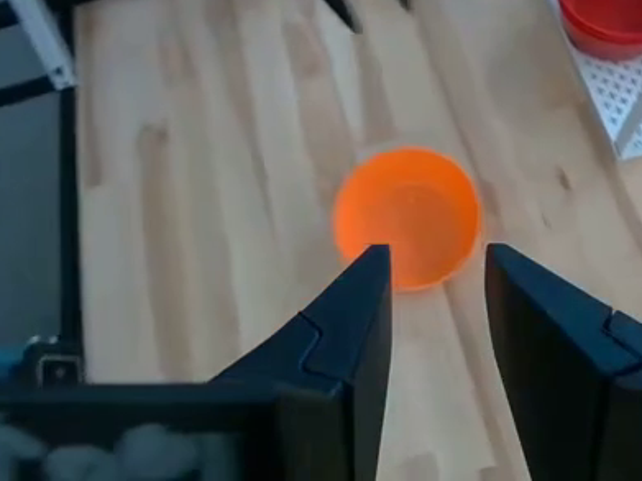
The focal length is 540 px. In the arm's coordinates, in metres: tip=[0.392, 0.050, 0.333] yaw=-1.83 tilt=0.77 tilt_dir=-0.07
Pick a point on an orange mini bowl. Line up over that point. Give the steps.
Orange mini bowl: pixel (408, 199)
Going straight down, the gripper lands at: (488, 370)
Offset right in the image ≈ -0.062 m
Offset up in the image ≈ 0.145 m
Image right, in the arm's axes = (cos(yaw), sin(yaw)) = (cos(-1.83), sin(-1.83)) = (-0.256, -0.967)
Image up, in the arm's axes = (-sin(yaw), cos(yaw)) = (0.967, -0.256)
Move = offset right · image right + offset up · image up = -0.062 · (-0.256, -0.967) + 0.145 · (0.967, -0.256) = (0.156, 0.023) m
Target = tip + move = (0.392, 0.050) + (0.156, 0.023) = (0.548, 0.073) m
Length of the move = √(0.156² + 0.023²) = 0.158 m
Lined up already (within 0.02 m)? 0.158 ≥ 0.02, so no
